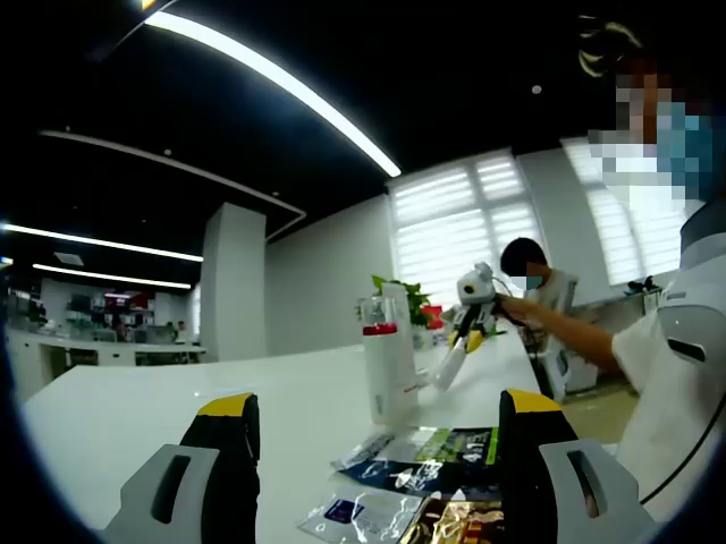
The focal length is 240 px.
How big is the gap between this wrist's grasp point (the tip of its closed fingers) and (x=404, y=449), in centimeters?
13.4

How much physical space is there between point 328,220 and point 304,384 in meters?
3.203

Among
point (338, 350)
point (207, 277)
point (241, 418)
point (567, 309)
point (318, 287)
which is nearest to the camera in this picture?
point (241, 418)

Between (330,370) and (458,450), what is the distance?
59.4 centimetres

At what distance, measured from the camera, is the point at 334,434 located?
247mm

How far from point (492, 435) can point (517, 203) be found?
2.702 meters

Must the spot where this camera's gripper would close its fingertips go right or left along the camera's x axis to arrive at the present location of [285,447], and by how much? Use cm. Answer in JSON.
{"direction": "left", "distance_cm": 9.6}

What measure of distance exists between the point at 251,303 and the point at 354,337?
1.385 m

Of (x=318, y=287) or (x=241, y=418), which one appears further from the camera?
(x=318, y=287)

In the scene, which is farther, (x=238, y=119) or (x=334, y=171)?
(x=334, y=171)

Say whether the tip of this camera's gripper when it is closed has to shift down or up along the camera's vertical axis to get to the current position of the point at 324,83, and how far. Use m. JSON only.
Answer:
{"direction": "up", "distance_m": 1.875}

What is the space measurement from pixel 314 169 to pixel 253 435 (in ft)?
10.473

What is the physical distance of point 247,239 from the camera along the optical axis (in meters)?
2.840

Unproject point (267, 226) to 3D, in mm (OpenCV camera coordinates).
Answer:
(-1908, -1068, 3871)

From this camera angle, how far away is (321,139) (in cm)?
228.5

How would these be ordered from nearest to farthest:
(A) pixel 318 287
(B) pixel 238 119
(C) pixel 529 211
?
(B) pixel 238 119 → (C) pixel 529 211 → (A) pixel 318 287

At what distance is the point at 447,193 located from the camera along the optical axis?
2.633m

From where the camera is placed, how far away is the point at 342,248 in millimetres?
3227

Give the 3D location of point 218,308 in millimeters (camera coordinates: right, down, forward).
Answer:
(-1802, 258, 2343)

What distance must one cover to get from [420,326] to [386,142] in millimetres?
2309

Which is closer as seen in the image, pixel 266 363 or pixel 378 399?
pixel 378 399

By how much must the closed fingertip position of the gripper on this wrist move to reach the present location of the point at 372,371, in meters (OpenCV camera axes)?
(0.000, 0.055, 0.162)

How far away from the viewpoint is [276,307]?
380.4cm

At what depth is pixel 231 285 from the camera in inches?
100.40

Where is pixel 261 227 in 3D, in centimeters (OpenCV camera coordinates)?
(-160.5, -83.8, 306.8)

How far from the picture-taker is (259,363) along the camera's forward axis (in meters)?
0.905

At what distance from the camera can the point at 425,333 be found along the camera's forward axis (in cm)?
107.3
